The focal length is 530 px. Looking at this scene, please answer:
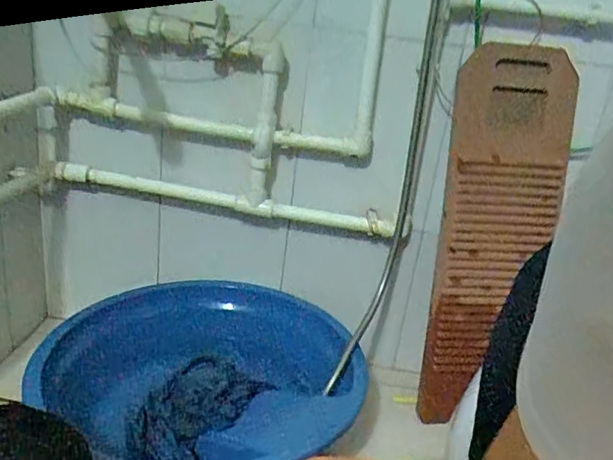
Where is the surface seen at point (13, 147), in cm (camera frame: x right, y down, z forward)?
(-50.5, -14.2, 91.8)

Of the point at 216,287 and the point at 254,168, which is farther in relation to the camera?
the point at 216,287

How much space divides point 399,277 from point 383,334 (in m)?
0.129

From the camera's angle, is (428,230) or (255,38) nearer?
(255,38)

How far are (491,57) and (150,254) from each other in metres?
0.797

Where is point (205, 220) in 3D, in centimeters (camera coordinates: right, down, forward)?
(-19.9, -1.9, 104.9)

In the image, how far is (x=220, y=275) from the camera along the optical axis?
1.168 meters

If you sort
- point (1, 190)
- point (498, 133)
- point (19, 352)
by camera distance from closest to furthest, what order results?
point (498, 133) → point (1, 190) → point (19, 352)

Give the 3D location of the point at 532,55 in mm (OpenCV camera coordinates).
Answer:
(369, -285, 868)

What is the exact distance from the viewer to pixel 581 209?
88.9 cm

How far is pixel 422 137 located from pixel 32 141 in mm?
717

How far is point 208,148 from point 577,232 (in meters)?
0.679

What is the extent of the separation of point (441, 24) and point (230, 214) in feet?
1.616

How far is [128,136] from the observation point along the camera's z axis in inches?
42.48

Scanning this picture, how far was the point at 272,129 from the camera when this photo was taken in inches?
36.65

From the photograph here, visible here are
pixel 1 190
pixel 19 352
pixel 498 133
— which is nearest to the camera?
pixel 498 133

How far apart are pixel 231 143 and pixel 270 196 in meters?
0.123

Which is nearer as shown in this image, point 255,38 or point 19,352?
point 255,38

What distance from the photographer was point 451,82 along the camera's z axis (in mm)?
903

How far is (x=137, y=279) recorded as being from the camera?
1.265 metres

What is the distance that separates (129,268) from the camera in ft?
3.985

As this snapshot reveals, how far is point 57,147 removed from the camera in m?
1.073

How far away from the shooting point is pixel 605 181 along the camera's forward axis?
2.920 feet
